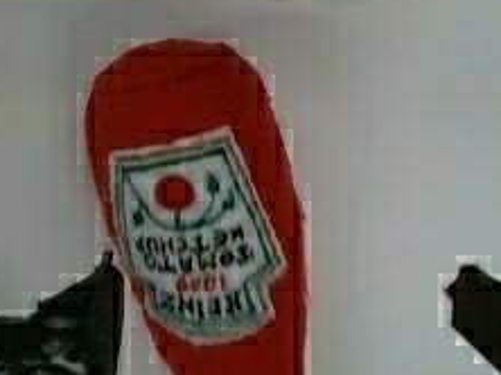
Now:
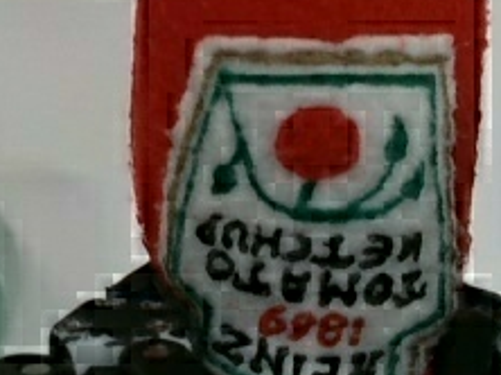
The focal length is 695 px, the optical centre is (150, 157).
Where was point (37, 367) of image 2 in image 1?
on the gripper
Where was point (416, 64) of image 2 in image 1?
moved
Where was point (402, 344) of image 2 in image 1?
moved
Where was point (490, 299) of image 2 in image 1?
on the gripper
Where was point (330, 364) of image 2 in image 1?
moved
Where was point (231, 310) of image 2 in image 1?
moved
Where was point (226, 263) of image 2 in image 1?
moved
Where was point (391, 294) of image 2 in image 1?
moved
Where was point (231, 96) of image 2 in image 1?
moved
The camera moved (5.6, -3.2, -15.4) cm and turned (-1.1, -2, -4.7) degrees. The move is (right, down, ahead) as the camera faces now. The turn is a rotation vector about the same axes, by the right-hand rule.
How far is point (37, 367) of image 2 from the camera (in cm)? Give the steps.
In image 1: it moves with the camera, so can't triangulate
Depth ≈ 10.3 cm
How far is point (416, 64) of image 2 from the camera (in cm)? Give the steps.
In image 1: it moved, so can't triangulate
Depth ≈ 17.1 cm
